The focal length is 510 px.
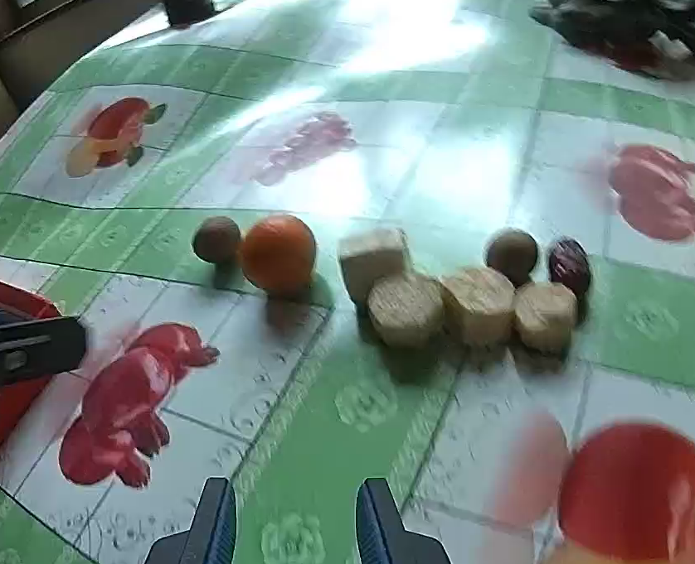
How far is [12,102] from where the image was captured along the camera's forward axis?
170.7 cm

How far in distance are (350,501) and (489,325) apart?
0.265 ft

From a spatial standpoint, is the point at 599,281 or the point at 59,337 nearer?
the point at 59,337

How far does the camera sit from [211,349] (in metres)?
0.219

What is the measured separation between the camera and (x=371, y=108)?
1.158 feet

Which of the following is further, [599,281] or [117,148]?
[117,148]

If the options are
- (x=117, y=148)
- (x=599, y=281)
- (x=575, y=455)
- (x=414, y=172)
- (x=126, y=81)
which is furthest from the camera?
(x=126, y=81)

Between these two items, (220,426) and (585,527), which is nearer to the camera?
(585,527)

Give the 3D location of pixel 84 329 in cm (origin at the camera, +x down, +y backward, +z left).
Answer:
(1.4, -16.1, 9.2)

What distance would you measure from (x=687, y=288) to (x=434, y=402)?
0.128m

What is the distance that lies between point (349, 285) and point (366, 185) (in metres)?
0.094

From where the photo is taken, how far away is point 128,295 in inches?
10.33

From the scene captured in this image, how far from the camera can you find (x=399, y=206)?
262 mm

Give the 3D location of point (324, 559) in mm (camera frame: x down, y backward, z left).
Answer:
(87, -144, 6)

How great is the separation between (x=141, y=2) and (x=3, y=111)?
30.70 inches

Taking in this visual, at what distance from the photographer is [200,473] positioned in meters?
0.174

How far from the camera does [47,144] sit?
16.10 inches

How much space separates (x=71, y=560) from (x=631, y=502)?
0.669 feet

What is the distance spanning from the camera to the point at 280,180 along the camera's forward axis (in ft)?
0.998

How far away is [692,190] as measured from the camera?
9.25 inches

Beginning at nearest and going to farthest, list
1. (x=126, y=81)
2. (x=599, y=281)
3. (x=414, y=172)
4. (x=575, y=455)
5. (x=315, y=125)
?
(x=575, y=455) → (x=599, y=281) → (x=414, y=172) → (x=315, y=125) → (x=126, y=81)

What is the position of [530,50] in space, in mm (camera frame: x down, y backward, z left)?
(-204, -392, -160)

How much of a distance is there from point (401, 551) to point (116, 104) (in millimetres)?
450
